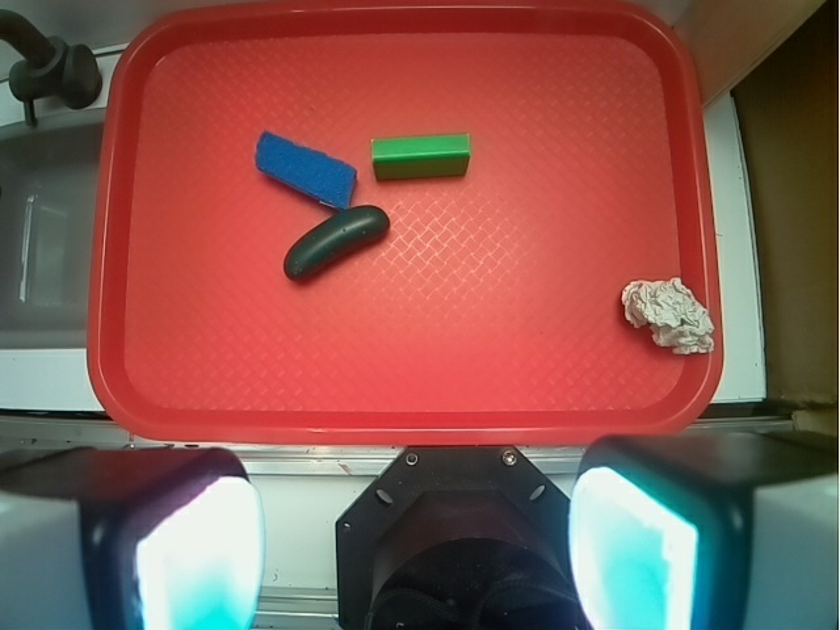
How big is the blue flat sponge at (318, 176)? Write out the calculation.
Real size ≈ 6.7 cm
Edges: (257, 151), (354, 191)
Apparent size = √((354 − 257)² + (191 − 151)²) = 105 px
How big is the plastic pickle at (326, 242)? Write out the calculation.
Real size ≈ 7.0 cm
Edges: (283, 267), (383, 212)
Apparent size = √((383 − 283)² + (267 − 212)²) = 114 px
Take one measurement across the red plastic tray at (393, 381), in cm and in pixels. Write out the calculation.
Real size ≈ 40.3 cm
Edges: (96, 223), (712, 223)
Apparent size = 712 − 96 = 616 px
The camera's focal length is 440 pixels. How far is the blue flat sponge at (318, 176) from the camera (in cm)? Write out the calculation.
Distance = focal length × real size ÷ apparent size = 440 × 6.7 ÷ 105 = 28.1 cm
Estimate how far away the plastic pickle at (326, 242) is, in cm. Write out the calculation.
Distance = focal length × real size ÷ apparent size = 440 × 7.0 ÷ 114 = 27.0 cm
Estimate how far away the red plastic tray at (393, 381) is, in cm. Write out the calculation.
Distance = focal length × real size ÷ apparent size = 440 × 40.3 ÷ 616 = 28.8 cm
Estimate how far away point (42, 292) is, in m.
0.289
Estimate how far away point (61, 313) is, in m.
0.288
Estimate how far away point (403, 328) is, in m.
0.281
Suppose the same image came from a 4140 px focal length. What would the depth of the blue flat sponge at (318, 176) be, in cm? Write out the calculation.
Distance = focal length × real size ÷ apparent size = 4140 × 6.7 ÷ 105 = 264.2 cm
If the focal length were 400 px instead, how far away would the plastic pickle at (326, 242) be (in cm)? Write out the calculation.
Distance = focal length × real size ÷ apparent size = 400 × 7.0 ÷ 114 = 24.6 cm
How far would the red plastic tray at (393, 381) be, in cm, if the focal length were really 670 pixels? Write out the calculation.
Distance = focal length × real size ÷ apparent size = 670 × 40.3 ÷ 616 = 43.8 cm
